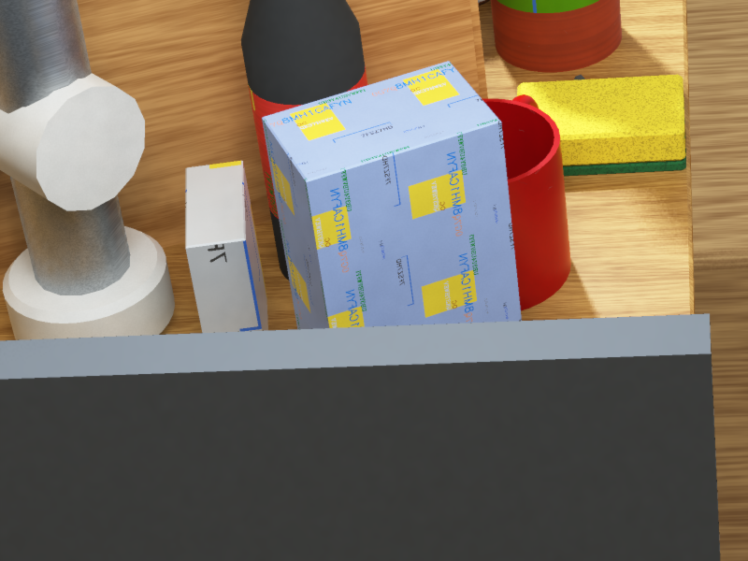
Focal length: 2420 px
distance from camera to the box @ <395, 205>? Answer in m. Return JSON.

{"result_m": 1.07}

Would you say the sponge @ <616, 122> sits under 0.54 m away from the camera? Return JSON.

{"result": false}

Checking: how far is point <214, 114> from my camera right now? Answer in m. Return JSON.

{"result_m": 1.28}

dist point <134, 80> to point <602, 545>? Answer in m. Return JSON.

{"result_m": 0.55}

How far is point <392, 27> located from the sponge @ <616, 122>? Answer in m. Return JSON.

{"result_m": 0.14}

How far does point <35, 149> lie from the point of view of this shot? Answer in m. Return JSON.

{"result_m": 1.16}

